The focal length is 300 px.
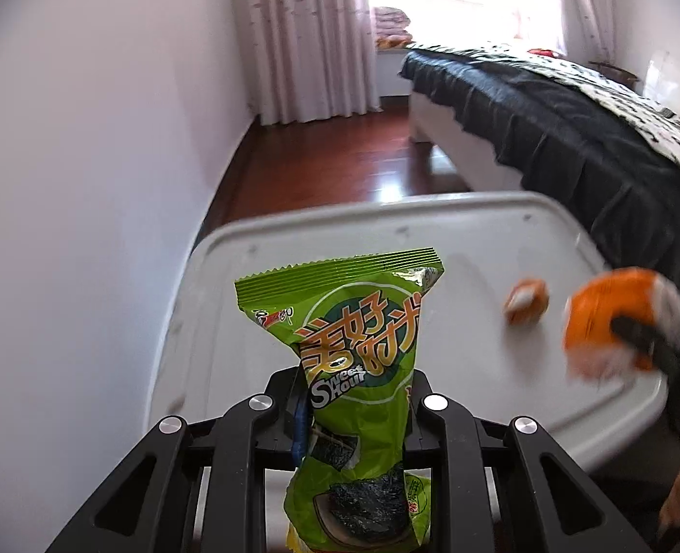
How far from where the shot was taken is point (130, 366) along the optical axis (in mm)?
513

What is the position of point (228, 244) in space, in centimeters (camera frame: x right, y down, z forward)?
(-17.8, -5.1, 45.3)

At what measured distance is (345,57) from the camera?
151.9cm

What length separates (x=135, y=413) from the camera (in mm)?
482

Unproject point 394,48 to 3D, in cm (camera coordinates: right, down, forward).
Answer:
(36.1, -155.6, 158.7)

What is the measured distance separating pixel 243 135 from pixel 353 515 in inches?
72.17

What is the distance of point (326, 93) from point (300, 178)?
0.834m

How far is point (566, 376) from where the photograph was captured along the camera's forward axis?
248 millimetres

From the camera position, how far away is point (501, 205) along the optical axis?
1.489 ft

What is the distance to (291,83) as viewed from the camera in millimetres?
1634

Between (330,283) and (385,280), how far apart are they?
0.018m

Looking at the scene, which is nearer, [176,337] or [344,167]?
[176,337]

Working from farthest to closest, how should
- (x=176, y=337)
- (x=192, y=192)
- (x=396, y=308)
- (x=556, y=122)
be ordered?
(x=192, y=192), (x=556, y=122), (x=176, y=337), (x=396, y=308)

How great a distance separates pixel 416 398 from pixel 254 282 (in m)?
0.068

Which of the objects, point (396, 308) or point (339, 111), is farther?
point (339, 111)

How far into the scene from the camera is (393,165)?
4.366ft

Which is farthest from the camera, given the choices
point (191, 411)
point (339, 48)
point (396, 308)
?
point (339, 48)

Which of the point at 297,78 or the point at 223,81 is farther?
the point at 297,78

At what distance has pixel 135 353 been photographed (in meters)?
0.540

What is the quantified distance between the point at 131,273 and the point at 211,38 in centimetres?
120.9

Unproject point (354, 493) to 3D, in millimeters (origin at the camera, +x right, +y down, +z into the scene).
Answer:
(3, 61, 69)

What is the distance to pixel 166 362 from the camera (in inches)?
12.26

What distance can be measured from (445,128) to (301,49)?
1136mm
